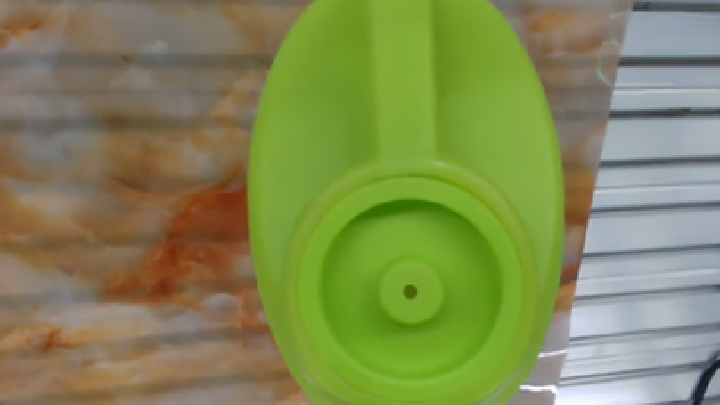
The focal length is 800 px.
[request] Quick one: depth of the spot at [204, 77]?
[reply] 53.6 cm
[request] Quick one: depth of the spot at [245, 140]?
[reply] 55.6 cm
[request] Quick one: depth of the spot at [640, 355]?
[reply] 70.8 cm
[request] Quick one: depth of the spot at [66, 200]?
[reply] 54.4 cm
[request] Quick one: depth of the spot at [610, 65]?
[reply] 59.9 cm
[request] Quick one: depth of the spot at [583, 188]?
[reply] 63.1 cm
